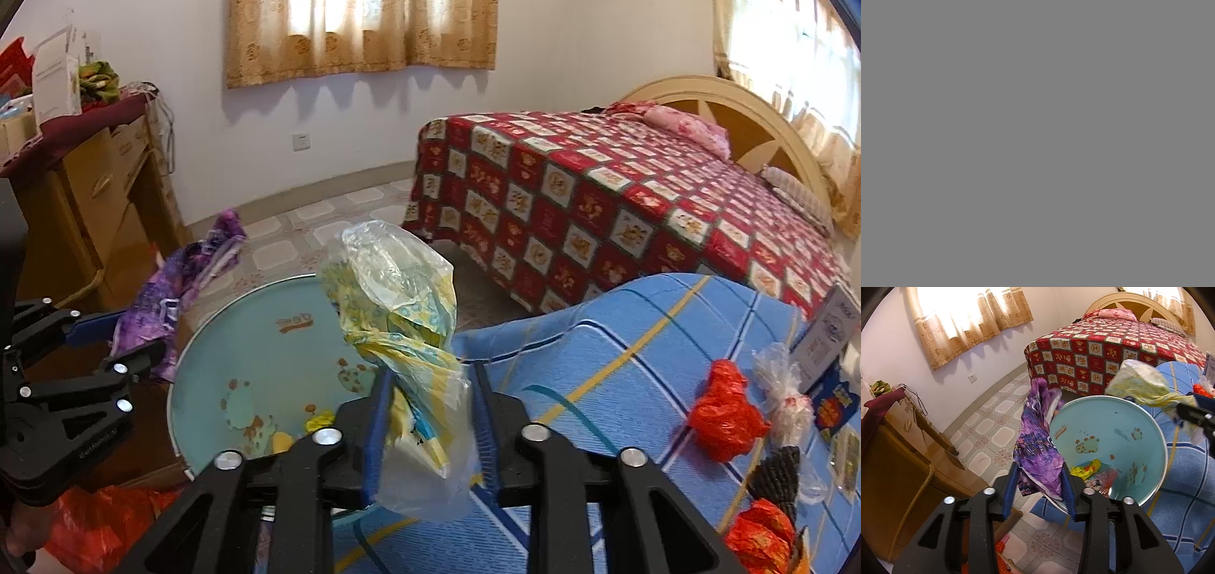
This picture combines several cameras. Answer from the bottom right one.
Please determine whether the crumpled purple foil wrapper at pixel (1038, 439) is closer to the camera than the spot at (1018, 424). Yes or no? yes
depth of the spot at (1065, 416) 26.2 cm
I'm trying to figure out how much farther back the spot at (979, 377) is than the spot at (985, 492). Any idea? 131.9 cm
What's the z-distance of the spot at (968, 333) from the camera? 99.9 cm
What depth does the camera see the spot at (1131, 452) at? 25.2 cm
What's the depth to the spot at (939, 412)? 114.9 cm
